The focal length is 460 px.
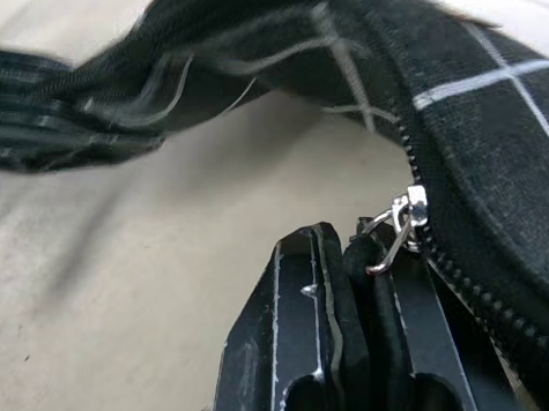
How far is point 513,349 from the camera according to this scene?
0.06m

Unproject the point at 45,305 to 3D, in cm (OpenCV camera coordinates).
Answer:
(-7.4, 3.2, 15.0)

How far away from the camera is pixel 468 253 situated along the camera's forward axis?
0.209ft

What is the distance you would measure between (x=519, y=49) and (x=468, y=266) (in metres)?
0.04

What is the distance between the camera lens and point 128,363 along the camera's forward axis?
0.13m

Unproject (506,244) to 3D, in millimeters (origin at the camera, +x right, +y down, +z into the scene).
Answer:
(32, 5, 61)

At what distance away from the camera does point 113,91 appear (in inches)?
4.96

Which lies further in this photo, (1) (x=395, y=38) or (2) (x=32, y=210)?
(2) (x=32, y=210)

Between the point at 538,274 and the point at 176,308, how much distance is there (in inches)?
3.98

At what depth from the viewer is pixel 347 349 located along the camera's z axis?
62 millimetres

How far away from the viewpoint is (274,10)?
93 mm

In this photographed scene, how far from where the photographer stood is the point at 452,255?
65 millimetres

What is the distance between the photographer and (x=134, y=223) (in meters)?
0.15

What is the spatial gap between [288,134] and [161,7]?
2.34 inches

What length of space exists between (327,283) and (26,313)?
0.12m

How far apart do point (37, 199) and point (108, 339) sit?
0.07m

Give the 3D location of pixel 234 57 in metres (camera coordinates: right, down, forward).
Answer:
(-0.010, -0.036, 0.108)

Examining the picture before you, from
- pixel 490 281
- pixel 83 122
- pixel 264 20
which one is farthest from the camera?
pixel 83 122

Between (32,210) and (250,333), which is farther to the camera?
(32,210)

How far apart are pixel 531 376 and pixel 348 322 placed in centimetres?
2.5

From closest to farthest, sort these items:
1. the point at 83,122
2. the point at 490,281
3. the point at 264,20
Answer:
the point at 490,281, the point at 264,20, the point at 83,122

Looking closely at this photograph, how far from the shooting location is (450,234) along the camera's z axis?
0.07 m

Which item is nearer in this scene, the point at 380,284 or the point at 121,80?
the point at 380,284
